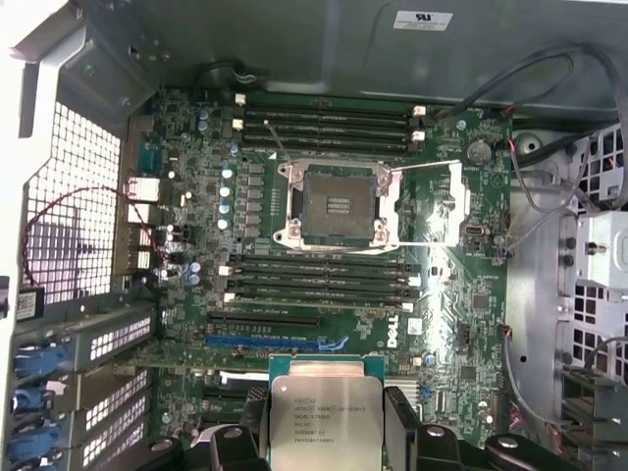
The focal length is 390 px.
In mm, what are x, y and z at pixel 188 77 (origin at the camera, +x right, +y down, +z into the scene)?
(-99, -129, 304)

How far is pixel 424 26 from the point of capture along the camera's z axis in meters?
0.220

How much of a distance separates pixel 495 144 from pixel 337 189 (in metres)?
0.139

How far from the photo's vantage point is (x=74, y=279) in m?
0.234

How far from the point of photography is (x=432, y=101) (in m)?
0.321

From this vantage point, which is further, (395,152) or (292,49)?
(395,152)

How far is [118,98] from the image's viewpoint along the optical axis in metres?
0.245

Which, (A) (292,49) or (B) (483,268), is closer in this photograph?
(A) (292,49)

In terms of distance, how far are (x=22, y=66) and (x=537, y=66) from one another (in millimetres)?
297

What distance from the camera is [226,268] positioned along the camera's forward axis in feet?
0.977

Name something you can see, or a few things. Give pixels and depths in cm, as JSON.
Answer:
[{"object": "cpu", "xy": [327, 417], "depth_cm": 14.2}]

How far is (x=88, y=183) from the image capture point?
9.62 inches

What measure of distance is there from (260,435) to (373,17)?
0.214m

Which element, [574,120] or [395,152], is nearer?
[395,152]

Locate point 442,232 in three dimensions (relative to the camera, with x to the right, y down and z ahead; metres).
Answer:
(0.105, -0.007, 0.321)

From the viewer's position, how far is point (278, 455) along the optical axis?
0.141 m

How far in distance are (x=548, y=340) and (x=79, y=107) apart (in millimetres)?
395

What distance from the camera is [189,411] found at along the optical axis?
12.26 inches
